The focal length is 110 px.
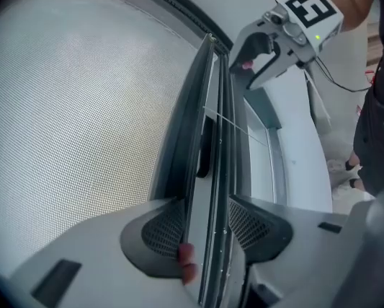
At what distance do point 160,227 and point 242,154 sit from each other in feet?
0.540

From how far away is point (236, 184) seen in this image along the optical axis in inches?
5.79

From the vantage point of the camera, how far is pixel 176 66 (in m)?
0.230

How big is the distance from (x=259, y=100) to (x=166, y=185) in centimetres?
69.1

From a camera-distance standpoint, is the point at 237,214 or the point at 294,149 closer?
the point at 237,214

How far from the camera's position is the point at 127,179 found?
5.41 inches

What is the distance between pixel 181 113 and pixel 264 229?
0.146m

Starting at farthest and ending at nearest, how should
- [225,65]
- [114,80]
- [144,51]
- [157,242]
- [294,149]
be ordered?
[294,149] → [225,65] → [144,51] → [114,80] → [157,242]

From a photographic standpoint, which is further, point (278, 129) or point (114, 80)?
point (278, 129)

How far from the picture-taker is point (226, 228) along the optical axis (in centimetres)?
12.9

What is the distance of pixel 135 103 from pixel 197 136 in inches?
4.67

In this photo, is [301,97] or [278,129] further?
[278,129]

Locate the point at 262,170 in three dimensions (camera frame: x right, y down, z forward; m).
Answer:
(0.406, 0.099, 0.551)

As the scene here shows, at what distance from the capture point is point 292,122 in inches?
24.40

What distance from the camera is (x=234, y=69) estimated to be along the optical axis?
14.9 centimetres

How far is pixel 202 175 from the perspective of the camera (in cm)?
16.5

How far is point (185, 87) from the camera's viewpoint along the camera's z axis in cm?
14.6

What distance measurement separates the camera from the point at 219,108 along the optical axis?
8.11 inches

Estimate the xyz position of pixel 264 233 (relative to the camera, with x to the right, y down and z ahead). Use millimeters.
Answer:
(49, 57, 58)

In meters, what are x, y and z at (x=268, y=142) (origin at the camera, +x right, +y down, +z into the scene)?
(0.572, -0.081, 0.696)

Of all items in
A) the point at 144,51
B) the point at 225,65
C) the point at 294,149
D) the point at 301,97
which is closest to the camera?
the point at 144,51

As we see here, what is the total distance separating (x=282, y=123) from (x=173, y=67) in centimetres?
88.7

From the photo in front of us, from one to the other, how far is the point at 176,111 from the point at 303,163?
0.876 m
